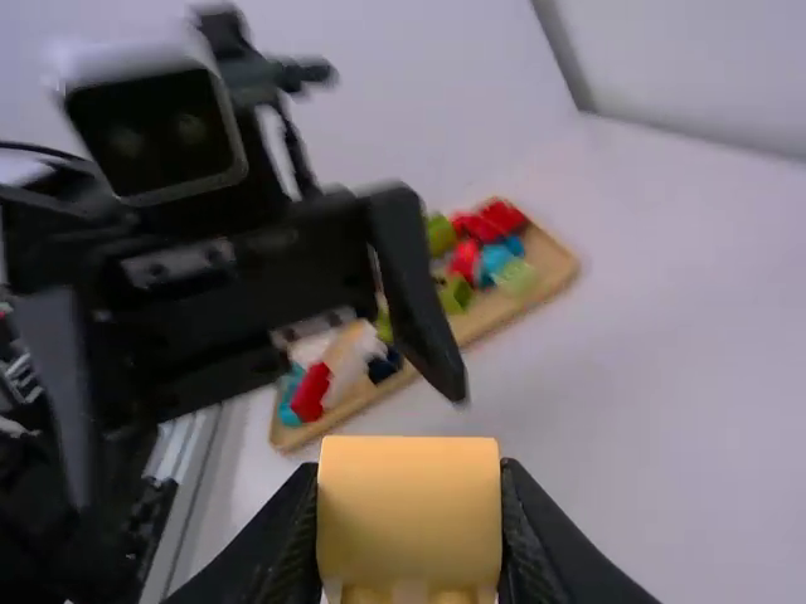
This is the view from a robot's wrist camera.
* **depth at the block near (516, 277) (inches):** 19.3
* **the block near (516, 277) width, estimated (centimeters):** 3.6
